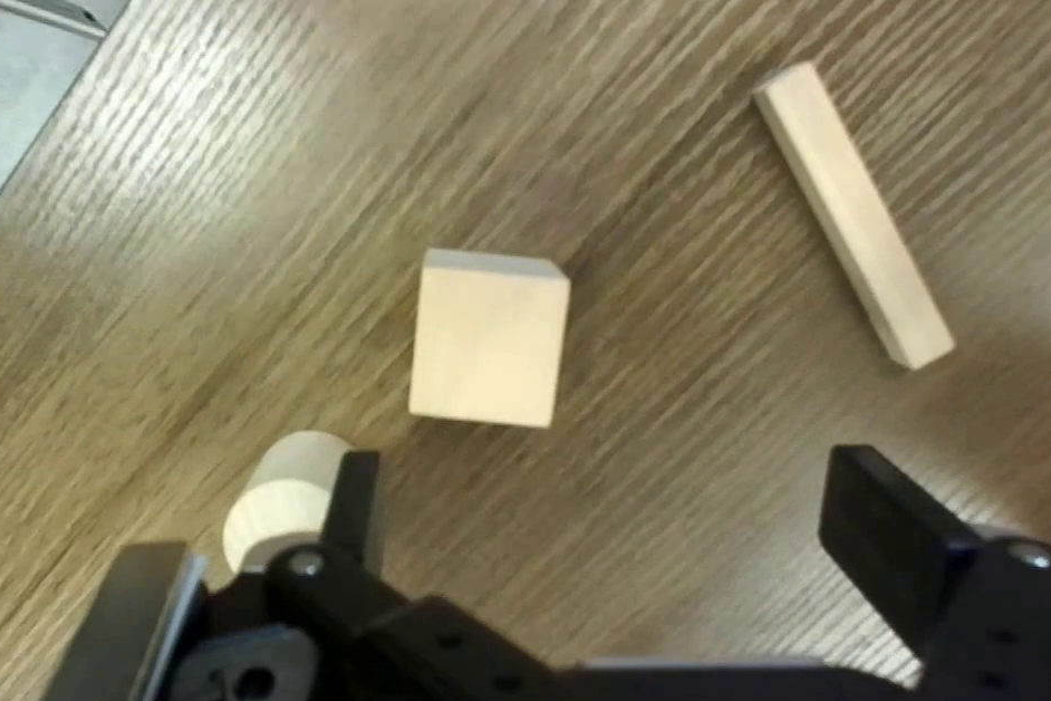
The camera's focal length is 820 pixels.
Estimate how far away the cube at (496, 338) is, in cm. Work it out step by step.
Actual size: about 3.0 cm
Opposite edges: (415, 331), (564, 345)
Apparent size = sqrt((564 - 415)^2 + (345 - 331)^2) = 150 px
Depth = focal length * actual size / apparent size = 820 * 3.0 / 150 = 16.4 cm
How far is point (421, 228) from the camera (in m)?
0.187
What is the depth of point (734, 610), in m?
0.216
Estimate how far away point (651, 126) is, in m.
0.180
